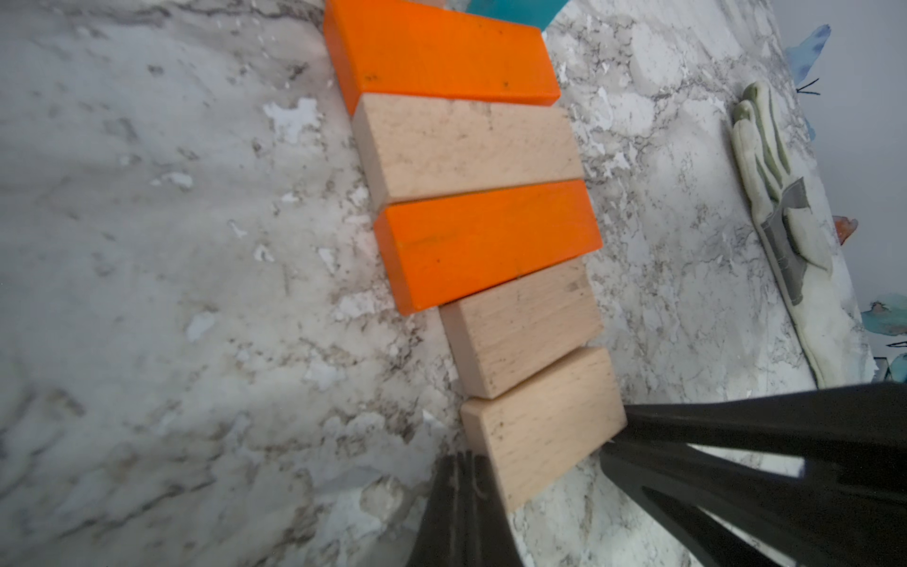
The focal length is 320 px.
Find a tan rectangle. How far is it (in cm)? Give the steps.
Position in the image: (536, 430)
Edges: (529, 379), (571, 468)
Size in pixels = sqrt((571 - 529)**2 + (468 - 379)**2) = 98 px
Actual size ~ 3.2 cm
Depth = focal length * actual size / size in pixels = 320 * 3.2 / 98 = 10.4 cm
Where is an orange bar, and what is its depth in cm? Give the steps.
Position in the image: (458, 244)
Edges: (474, 193), (502, 282)
Size in pixels = sqrt((502 - 474)**2 + (282 - 193)**2) = 93 px
Actual size ~ 2.9 cm
Depth = focal length * actual size / size in pixels = 320 * 2.9 / 93 = 10.0 cm
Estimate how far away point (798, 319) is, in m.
0.27
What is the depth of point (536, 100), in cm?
12.7
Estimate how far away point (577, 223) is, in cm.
12.7
